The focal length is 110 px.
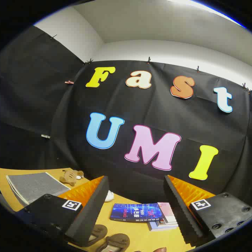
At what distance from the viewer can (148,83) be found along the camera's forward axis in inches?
35.89

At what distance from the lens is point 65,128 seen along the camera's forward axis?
111.8cm

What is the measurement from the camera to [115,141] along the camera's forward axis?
0.869 metres

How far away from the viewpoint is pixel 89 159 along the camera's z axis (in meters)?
0.912

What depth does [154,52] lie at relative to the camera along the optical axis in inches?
41.74

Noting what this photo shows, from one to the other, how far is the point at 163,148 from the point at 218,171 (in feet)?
1.593

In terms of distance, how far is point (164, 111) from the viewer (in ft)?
2.642

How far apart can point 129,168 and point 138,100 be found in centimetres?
60.5

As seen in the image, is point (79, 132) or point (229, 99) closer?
point (229, 99)

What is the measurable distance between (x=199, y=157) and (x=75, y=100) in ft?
4.234

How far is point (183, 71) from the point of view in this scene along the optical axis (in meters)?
0.835

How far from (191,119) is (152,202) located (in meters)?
0.770

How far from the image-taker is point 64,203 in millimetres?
61

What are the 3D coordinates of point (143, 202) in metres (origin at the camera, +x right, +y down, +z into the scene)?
(0.110, 0.666, 0.681)

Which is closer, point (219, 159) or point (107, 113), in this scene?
point (219, 159)

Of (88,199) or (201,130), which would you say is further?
(201,130)

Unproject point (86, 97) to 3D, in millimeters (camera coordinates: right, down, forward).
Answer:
(-404, -328, 1092)
